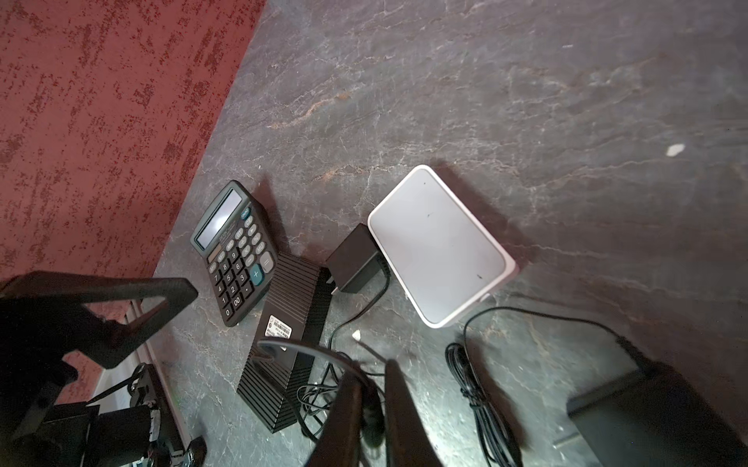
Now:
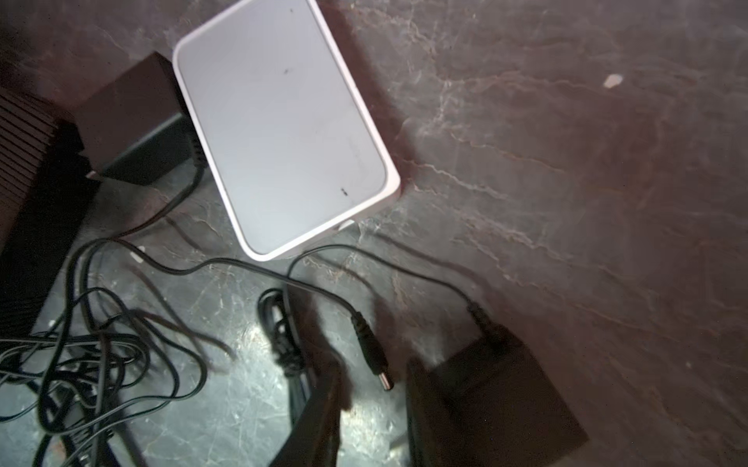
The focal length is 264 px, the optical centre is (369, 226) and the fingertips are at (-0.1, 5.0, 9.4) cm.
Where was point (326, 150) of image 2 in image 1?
[461, 253]
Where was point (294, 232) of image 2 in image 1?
[453, 306]
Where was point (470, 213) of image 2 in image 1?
[580, 272]
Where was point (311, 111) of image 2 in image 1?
[447, 233]
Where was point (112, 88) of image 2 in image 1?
[342, 246]
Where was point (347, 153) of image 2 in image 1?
[475, 253]
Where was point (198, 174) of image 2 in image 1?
[387, 281]
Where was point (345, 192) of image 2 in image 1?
[480, 276]
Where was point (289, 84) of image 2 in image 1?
[431, 221]
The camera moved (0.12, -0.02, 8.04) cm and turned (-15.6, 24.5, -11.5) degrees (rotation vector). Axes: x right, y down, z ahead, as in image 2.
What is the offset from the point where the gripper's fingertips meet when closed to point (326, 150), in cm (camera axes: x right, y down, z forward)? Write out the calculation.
Same point in image 1: (461, 253)
Lens distortion: small, but non-square pixels can throw off triangulation
Estimated depth ≈ 10.6 cm
Right of the camera ≈ -1.7 cm
Down from the camera ≈ -2.9 cm
From the fingertips = (right, down, depth) − fingertips = (-1.7, -2.9, 10.6) − (-0.1, 5.0, 9.4) = (-1.6, -7.9, 1.2) cm
Is that point where the fingertips would close? no
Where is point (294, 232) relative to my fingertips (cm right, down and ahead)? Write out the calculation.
Same point in image 1: (453, 306)
Lens distortion: small
Without the rotation = (453, 306) rotated by (15.6, -24.5, 11.5) degrees = (327, 233)
Shift in x = 327 − 294 = 33 px
Pixels from centre = 327 − 369 = -42 px
Depth = (focal length × move right − pixels from centre × move ahead) / shift = (264 × 0.12 − (-42) × 8.04) / 33 = (31.68 − (-337.68)) / 33 = 369.36 / 33 = 11.2 cm
Right of the camera = (x − centre x) × depth / focal length = (294 − 369) × 11.2 / 264 = -3.2 cm
Down from the camera = (y − centre y) × depth / focal length = (232 − 226) × 11.2 / 264 = 0.3 cm
From the fingertips = (right, down, depth) − fingertips = (-3.2, 0.3, 11.2) − (-0.1, 5.0, 9.4) = (-3.1, -4.7, 1.8) cm
Is that point where the fingertips would close? no
